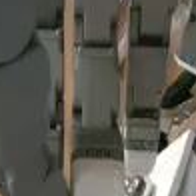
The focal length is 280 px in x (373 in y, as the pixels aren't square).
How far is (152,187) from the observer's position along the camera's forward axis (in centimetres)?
69.1

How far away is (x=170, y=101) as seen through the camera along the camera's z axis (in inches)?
98.91

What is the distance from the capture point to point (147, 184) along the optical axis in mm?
674

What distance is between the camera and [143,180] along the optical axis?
67.5cm
